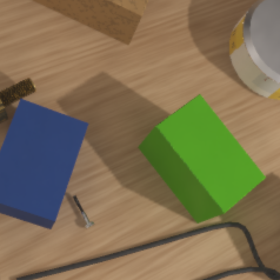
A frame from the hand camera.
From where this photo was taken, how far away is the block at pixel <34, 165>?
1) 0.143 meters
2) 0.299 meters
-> 2) 0.299 meters
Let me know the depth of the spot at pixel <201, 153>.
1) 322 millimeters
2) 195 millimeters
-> 1) 322 millimeters
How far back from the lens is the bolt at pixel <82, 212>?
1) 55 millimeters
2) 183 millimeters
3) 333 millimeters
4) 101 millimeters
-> 3) 333 millimeters
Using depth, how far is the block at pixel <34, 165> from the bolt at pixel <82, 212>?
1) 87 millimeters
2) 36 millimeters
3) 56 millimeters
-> 3) 56 millimeters
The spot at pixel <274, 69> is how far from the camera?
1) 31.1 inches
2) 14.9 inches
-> 2) 14.9 inches
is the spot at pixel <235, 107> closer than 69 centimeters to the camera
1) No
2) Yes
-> 2) Yes
